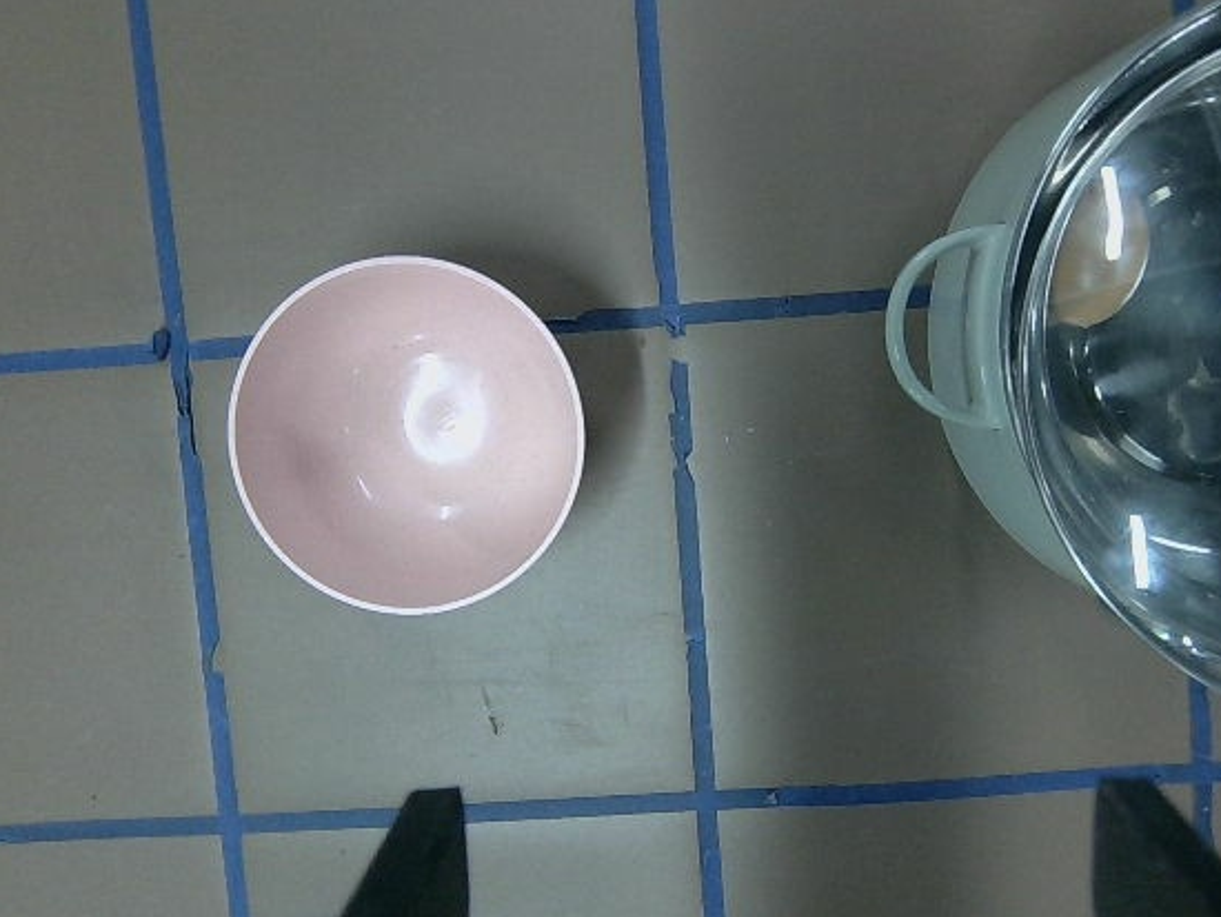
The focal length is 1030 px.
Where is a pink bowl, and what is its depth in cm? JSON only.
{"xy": [407, 442], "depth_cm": 48.6}
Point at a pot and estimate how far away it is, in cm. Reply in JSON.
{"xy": [1162, 394], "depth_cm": 44.1}
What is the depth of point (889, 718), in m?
0.497
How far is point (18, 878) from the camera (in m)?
0.521
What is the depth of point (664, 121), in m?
0.477
